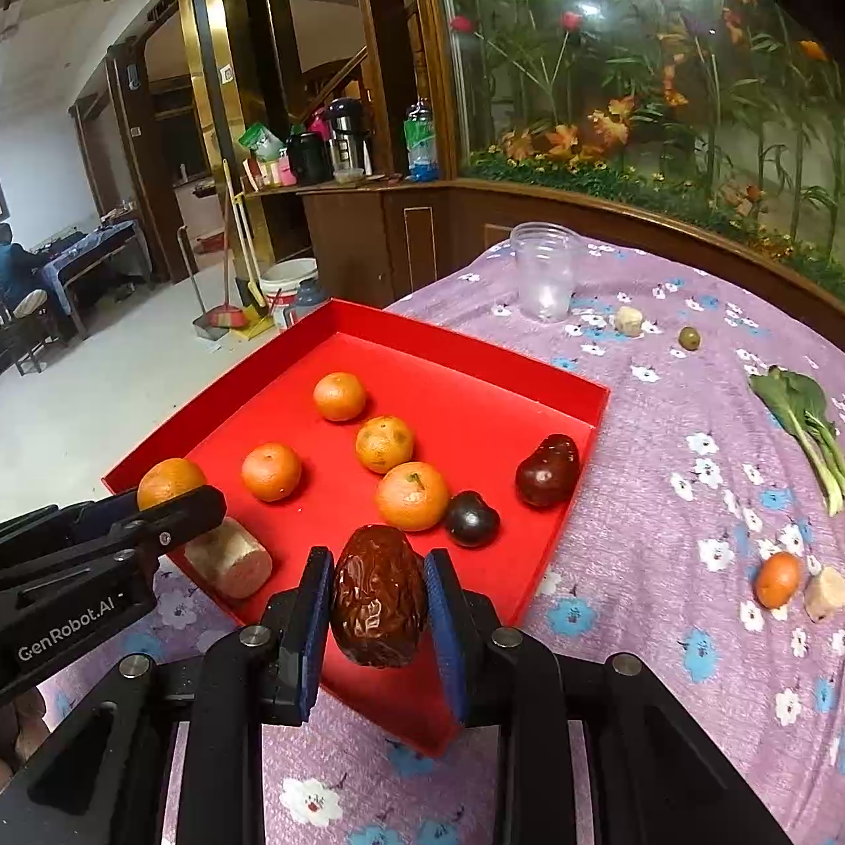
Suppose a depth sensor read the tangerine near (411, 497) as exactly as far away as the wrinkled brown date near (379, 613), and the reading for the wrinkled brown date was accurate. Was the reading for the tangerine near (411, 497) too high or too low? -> too low
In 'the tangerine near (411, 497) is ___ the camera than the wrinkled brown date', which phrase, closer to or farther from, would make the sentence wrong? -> closer to
